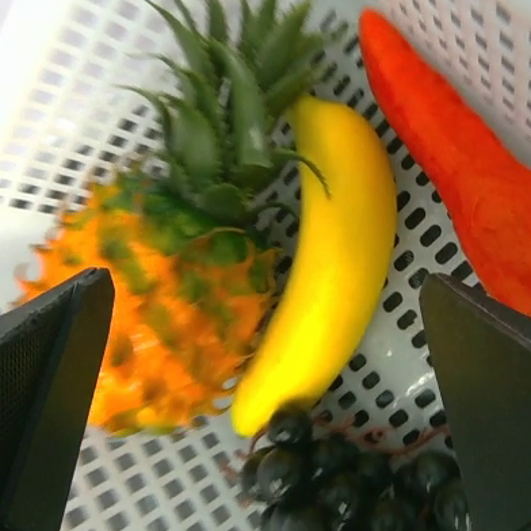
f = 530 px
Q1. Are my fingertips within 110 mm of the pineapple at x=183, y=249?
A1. yes

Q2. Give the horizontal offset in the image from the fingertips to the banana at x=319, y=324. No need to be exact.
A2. right: 2 cm

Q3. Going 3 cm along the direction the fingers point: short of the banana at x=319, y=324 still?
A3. no

